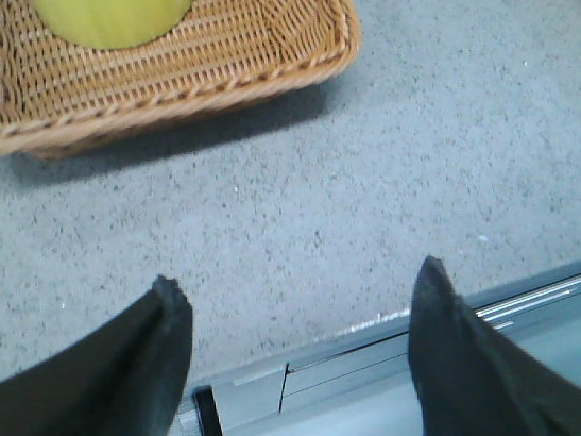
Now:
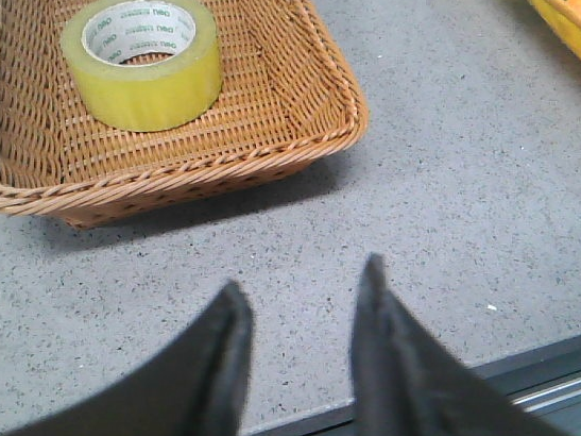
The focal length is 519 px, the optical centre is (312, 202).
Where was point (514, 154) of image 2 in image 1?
[516, 71]
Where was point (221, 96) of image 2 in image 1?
[194, 4]
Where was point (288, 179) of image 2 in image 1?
[272, 101]
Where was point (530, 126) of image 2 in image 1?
[535, 37]
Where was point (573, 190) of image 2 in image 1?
[574, 111]
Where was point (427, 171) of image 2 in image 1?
[422, 92]
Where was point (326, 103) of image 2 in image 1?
[313, 17]
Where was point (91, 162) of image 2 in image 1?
[54, 85]
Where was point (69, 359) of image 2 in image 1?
[50, 300]
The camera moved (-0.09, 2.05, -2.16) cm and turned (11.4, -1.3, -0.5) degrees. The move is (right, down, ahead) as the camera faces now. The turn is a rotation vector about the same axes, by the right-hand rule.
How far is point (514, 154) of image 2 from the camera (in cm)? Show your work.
Same point in image 1: (516, 71)
Lens distortion: small
Corrected for the turn = (516, 71) rotated by (-11.4, 1.3, 0.5) degrees = (524, 178)
Parallax in y = 178 − 154 = 24 px
Pixels from centre = 178 − 202 = -24 px
Depth = (focal length × move down − pixels from centre × move ahead) / parallax = (519 × 2.05 − (-24) × (-2.16)) / 24 = (1063.95 − 51.84) / 24 = 1012.11 / 24 = 42.2 cm
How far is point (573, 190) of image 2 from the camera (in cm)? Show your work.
Same point in image 1: (574, 111)
Lens distortion: small
Corrected for the turn = (574, 111) rotated by (-11.4, 1.3, 0.5) degrees = (585, 217)
Parallax in y = 217 − 190 = 27 px
Pixels from centre = 217 − 202 = 15 px
Depth = (focal length × move down − pixels from centre × move ahead) / parallax = (519 × 2.05 − 15 × (-2.16)) / 27 = (1063.95 − (-32.4)) / 27 = 1096.35 / 27 = 40.6 cm
